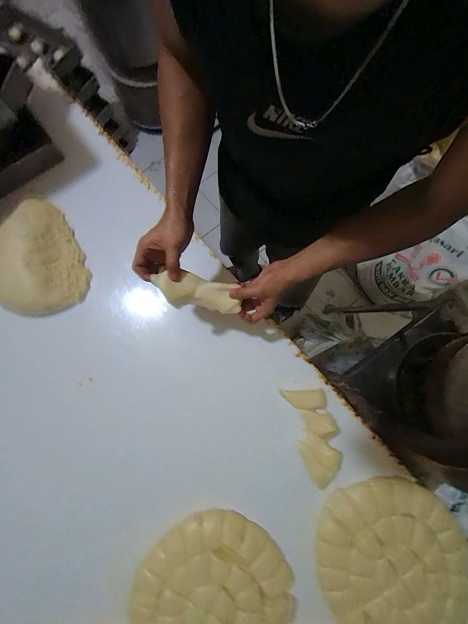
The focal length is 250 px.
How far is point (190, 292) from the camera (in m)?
0.458
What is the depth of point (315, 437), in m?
0.566
